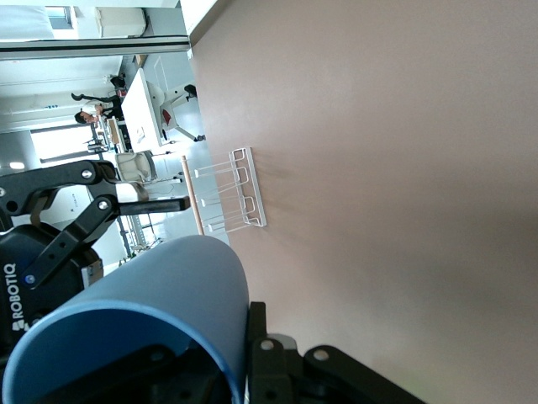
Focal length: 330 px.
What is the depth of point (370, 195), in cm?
54.1
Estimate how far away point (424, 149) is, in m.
0.430
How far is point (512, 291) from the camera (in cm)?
37.6
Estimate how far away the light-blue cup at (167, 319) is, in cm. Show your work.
Actual span ≈ 6.9 cm
Edge pixels: (41, 319), (246, 319)
Span in pixels = 246 − 41 = 205 px
Depth = focal length × actual span / span in pixels = 330 × 6.9 / 205 = 11.1 cm
